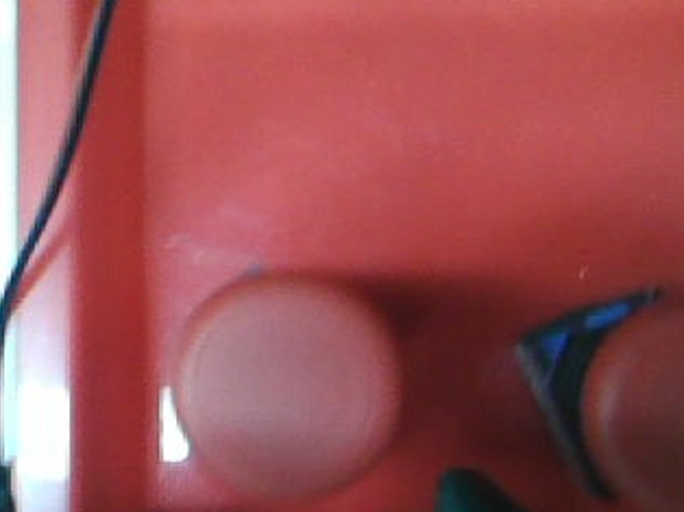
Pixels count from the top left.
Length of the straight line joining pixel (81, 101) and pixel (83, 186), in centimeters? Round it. 2 cm.
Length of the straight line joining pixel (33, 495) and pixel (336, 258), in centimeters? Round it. 9 cm.
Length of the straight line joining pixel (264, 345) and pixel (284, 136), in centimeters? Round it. 9 cm.
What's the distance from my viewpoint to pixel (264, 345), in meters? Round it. 0.17 m.
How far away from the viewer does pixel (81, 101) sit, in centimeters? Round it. 21 cm.
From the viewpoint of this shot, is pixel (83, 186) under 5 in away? No.
